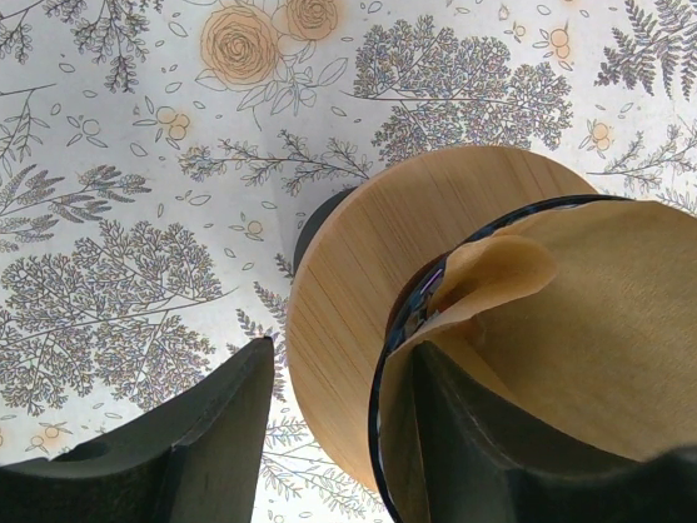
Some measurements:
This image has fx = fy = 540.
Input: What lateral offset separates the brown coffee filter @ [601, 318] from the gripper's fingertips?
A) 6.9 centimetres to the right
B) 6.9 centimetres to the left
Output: A
